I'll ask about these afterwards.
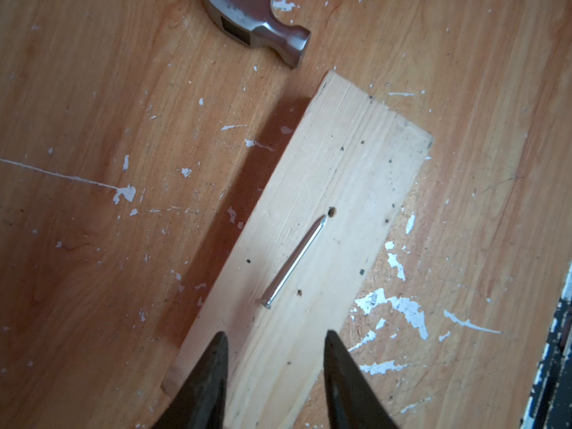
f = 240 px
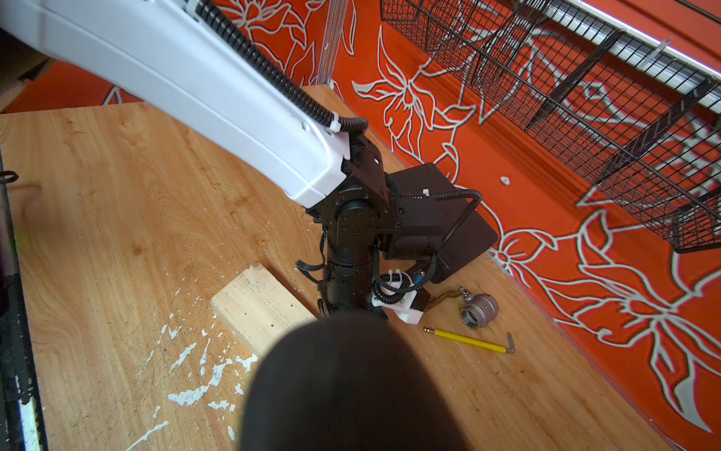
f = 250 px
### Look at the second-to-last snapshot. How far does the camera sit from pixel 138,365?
0.172 metres.

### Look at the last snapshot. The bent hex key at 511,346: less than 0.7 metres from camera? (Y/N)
Y.

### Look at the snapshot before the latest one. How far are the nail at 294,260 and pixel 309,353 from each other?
0.053 metres.

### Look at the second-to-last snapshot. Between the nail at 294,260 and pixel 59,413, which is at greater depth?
Pixel 59,413.

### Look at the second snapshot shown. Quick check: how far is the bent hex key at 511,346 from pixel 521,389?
0.065 metres.

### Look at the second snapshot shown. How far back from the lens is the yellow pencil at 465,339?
0.447 metres.

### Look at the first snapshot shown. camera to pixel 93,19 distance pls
0.167 metres.

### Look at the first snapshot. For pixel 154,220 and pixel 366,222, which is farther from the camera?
Pixel 154,220.

